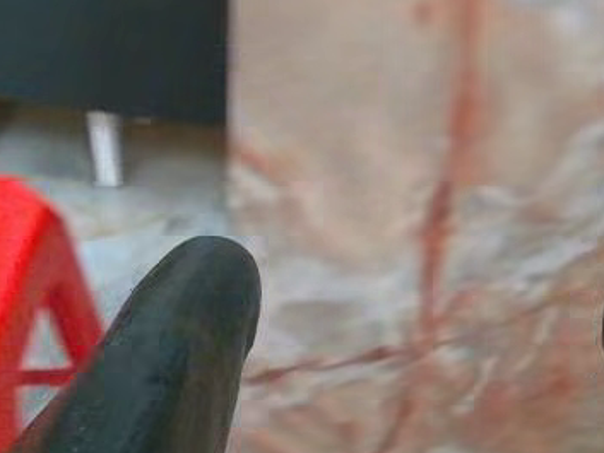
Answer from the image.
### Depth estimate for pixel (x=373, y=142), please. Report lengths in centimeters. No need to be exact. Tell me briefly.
Its depth is about 40 cm.

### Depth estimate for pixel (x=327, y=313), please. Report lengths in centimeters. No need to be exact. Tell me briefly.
Its depth is about 49 cm.

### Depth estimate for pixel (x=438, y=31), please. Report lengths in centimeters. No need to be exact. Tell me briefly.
Its depth is about 36 cm.

